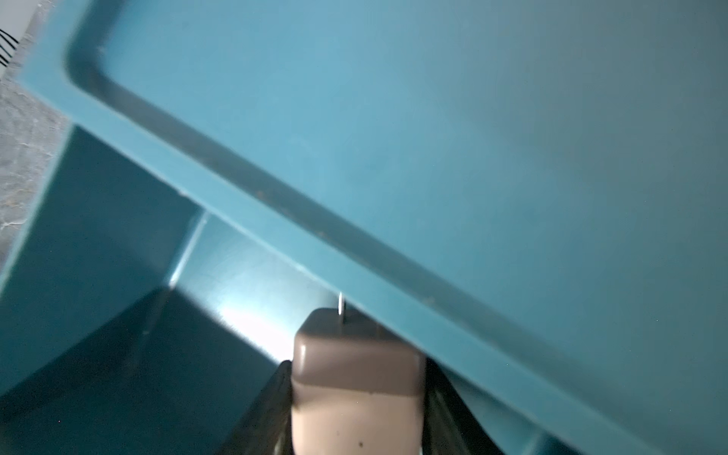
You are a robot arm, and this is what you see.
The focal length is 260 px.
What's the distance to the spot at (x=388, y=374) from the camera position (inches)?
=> 2.7
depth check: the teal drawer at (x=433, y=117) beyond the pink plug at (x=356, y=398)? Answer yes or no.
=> no
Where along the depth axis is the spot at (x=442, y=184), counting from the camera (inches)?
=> 1.9
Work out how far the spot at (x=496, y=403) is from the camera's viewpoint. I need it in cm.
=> 10.6
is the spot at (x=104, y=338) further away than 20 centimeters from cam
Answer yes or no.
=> no
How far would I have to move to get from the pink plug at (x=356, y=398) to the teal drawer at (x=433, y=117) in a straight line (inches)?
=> 2.7
